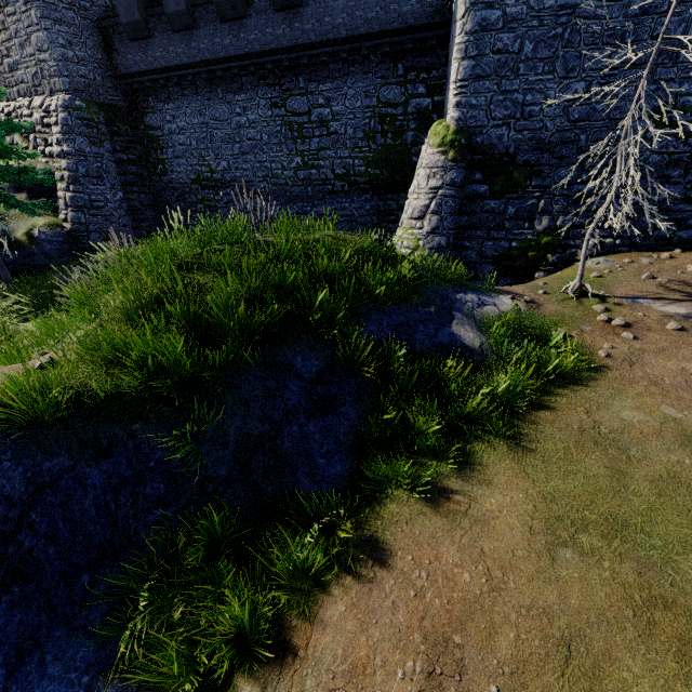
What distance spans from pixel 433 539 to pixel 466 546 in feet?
1.45

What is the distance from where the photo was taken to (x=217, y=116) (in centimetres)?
1956

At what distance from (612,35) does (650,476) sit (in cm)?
1361

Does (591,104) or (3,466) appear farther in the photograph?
(591,104)

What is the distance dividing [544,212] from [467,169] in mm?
3306

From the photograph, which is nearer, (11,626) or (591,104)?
(11,626)

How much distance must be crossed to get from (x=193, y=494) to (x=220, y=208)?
802 inches

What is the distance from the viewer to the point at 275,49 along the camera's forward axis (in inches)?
653

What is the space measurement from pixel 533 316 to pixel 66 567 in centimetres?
1047

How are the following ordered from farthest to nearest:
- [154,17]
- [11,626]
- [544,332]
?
[154,17] → [544,332] → [11,626]

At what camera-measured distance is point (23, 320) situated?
448 inches

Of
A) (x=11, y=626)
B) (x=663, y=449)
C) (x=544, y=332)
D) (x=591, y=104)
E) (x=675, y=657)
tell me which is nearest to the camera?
(x=675, y=657)

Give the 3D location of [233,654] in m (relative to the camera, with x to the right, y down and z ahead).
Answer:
(-1.29, 3.52, 3.95)

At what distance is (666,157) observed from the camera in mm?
12070

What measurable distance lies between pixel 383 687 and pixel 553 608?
83.6 inches

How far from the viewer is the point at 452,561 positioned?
4551mm

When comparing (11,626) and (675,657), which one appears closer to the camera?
(675,657)

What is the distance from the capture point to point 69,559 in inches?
173

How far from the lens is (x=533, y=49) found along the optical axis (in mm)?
11414

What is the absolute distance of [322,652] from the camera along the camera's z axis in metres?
3.98

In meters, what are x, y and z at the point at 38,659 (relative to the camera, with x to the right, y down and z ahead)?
(-3.56, 3.62, 4.00)

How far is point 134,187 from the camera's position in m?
21.7

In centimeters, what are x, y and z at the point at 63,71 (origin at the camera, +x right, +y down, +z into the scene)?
(-1489, -1443, 1822)
